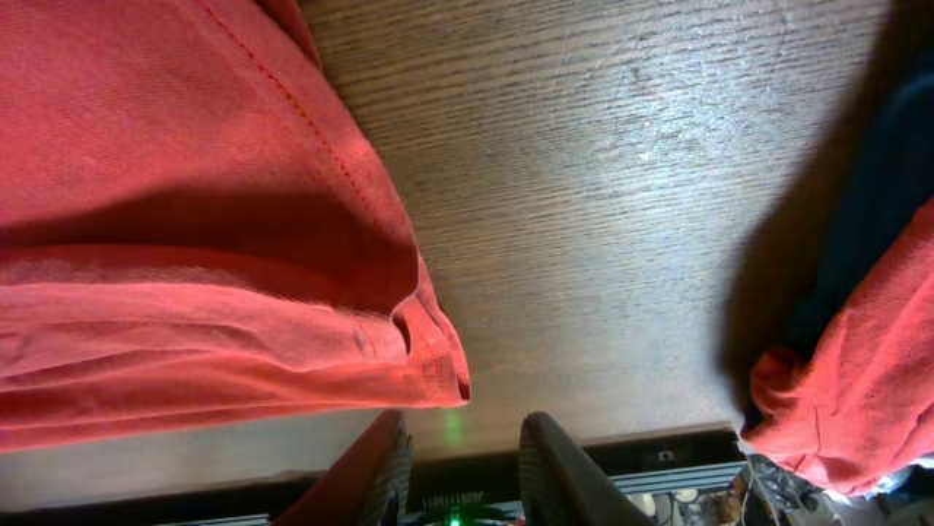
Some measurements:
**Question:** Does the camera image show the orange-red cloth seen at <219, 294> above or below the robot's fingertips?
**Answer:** above

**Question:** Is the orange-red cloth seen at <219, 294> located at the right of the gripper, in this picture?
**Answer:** no

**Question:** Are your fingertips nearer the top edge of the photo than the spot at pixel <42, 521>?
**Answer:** yes

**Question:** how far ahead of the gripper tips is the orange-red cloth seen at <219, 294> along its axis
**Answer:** 60 mm

